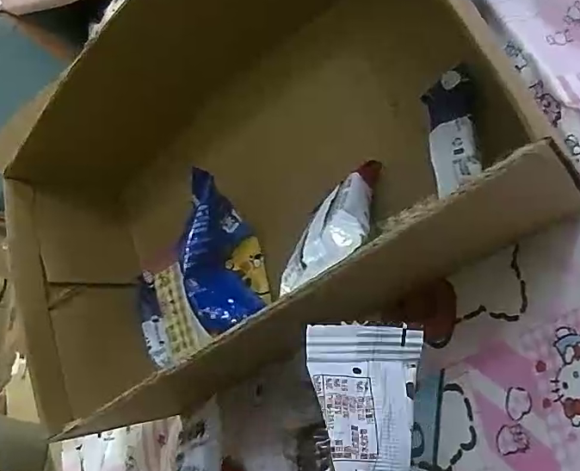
How far off is the surface at (96, 38) from whoever took this picture? Measure in inches.
=> 10.3
Give the 3D distance separating the surface at (552, 137) and the surface at (576, 77). Measure in inches.
=> 4.8
Which is closer: the surface at (130, 319), the surface at (375, 417)?
=> surface at (375, 417)
how far away is the surface at (130, 319) from the surface at (96, 38)
Measure in inches.
=> 7.3
